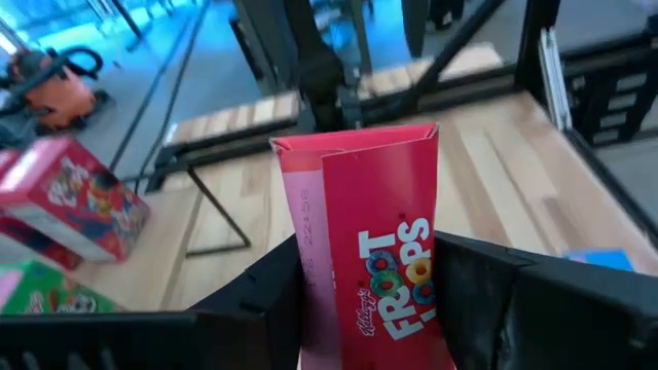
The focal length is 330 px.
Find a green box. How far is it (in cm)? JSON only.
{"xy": [37, 289], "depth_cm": 21.3}
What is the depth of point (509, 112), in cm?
58.6
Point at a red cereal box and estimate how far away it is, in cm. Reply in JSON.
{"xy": [65, 195], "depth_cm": 29.8}
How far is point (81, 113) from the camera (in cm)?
289.0
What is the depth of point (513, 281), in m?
0.060
